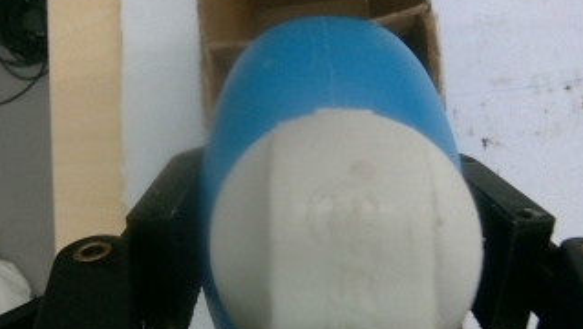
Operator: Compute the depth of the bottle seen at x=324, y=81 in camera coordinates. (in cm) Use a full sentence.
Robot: The camera sees the bottle seen at x=324, y=81 at a depth of 7.0 cm.
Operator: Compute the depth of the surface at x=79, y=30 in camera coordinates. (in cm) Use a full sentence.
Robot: The camera sees the surface at x=79, y=30 at a depth of 38.4 cm.
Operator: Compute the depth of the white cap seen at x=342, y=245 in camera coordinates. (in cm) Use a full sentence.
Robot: The camera sees the white cap seen at x=342, y=245 at a depth of 5.3 cm.
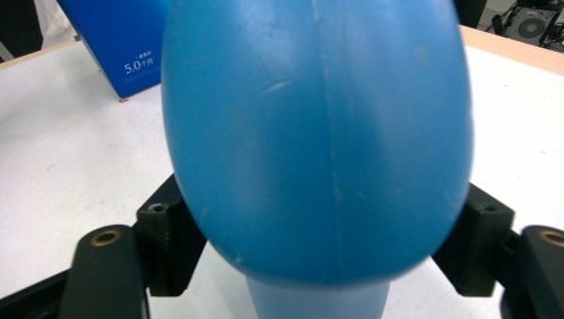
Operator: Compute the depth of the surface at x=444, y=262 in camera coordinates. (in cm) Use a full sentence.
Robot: The camera sees the surface at x=444, y=262 at a depth of 8.0 cm.
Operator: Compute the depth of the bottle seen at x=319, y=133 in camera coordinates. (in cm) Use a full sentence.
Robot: The camera sees the bottle seen at x=319, y=133 at a depth of 4.2 cm.
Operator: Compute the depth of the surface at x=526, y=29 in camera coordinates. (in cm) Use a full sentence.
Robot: The camera sees the surface at x=526, y=29 at a depth of 118.3 cm.
